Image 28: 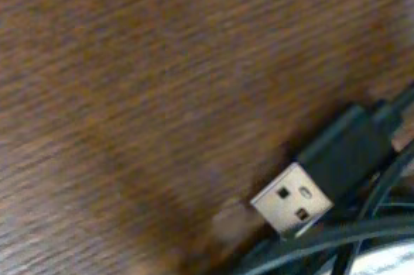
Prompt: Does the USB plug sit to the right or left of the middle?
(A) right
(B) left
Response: A

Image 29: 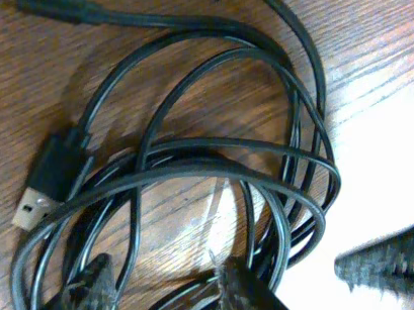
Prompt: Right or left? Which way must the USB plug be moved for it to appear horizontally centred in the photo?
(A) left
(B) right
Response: B

